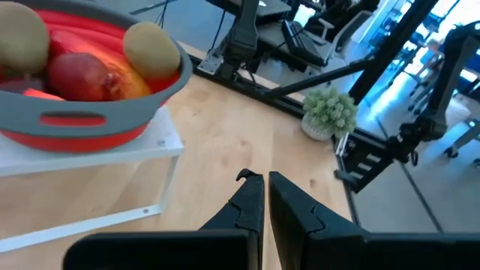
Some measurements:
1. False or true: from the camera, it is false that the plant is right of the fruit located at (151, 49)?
false
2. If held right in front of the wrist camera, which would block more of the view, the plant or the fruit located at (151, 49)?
the plant
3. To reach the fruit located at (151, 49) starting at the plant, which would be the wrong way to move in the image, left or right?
right
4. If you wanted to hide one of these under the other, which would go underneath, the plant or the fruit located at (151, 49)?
the fruit
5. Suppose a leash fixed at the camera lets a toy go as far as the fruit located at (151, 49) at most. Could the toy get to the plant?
no
